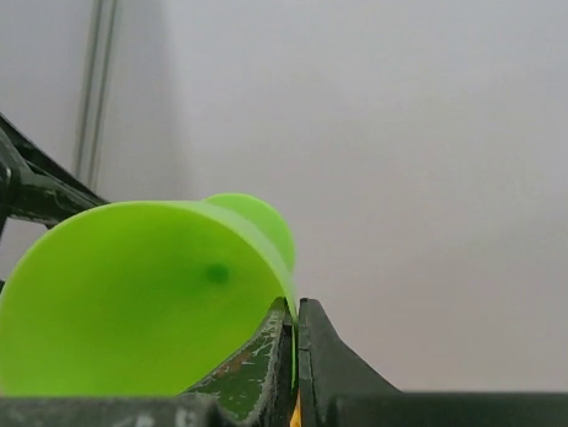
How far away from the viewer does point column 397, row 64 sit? 65.9 cm
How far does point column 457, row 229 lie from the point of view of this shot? 64.8 cm
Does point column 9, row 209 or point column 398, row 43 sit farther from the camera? Point column 398, row 43
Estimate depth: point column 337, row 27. 68.9 cm
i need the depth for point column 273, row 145 74.8 cm
